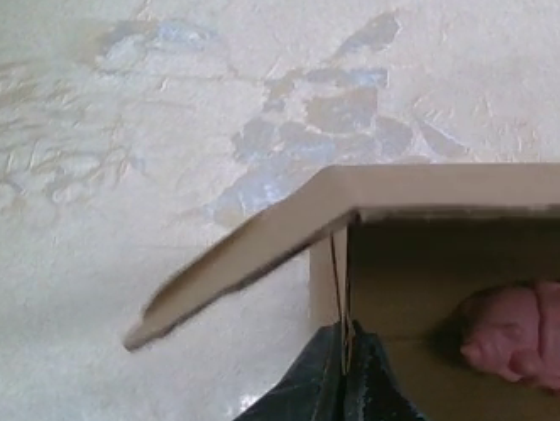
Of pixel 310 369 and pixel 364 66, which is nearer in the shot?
pixel 310 369

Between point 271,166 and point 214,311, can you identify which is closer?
point 214,311

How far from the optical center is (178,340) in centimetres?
21.9

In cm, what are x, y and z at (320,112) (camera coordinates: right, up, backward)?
(1.6, 3.7, -25.5)

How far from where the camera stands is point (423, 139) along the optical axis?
25.1cm

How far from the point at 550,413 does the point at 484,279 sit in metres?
0.052

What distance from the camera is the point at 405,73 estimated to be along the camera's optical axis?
26.3cm

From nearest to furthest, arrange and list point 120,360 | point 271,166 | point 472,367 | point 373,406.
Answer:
point 373,406 < point 472,367 < point 120,360 < point 271,166

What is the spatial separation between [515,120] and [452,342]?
0.095 metres

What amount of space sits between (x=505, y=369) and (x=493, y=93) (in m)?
0.121

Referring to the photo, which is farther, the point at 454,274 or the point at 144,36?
the point at 144,36

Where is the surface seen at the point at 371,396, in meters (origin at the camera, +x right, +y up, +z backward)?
(0.014, -0.029, -0.102)

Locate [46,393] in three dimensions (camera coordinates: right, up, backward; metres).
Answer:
(-0.071, -0.056, -0.212)

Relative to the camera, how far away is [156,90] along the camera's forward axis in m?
0.258

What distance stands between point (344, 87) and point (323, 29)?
2.8cm

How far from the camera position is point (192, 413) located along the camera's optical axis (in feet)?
0.686

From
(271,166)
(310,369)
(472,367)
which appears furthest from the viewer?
(271,166)

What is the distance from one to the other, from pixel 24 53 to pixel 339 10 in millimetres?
121

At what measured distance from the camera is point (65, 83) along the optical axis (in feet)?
0.850

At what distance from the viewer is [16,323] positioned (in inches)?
8.72

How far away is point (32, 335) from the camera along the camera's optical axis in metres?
0.220

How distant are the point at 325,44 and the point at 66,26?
0.099 metres

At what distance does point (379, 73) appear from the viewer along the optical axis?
0.862ft
